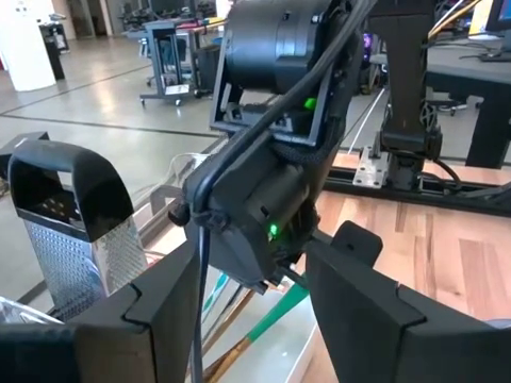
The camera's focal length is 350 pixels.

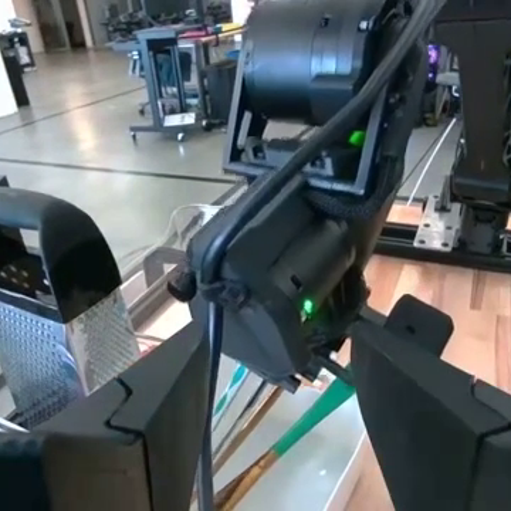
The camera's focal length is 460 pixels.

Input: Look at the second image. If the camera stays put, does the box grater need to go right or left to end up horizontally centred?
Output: right
